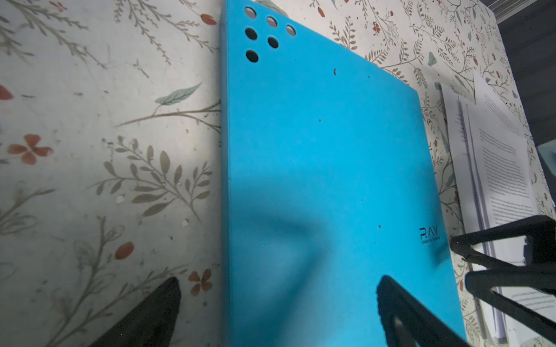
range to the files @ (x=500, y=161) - 0.327 m.
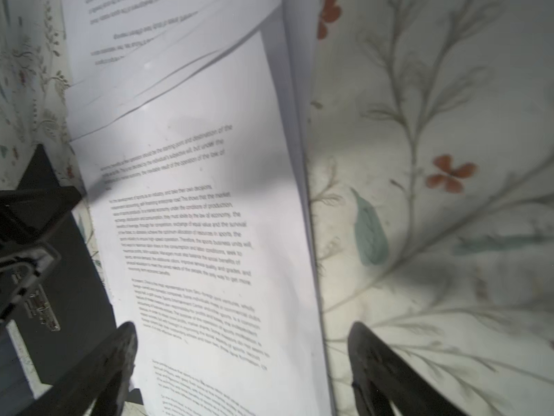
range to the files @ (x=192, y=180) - 0.147 m.
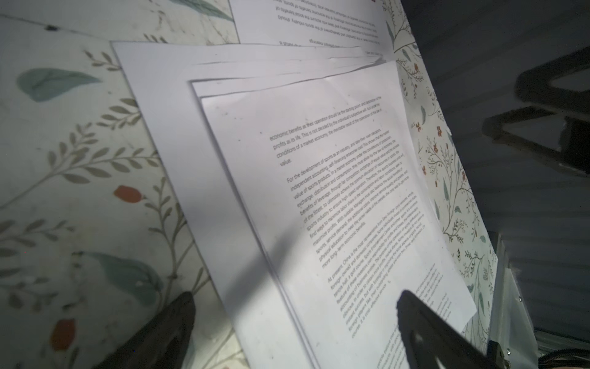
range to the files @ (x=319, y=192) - 0.152 m.
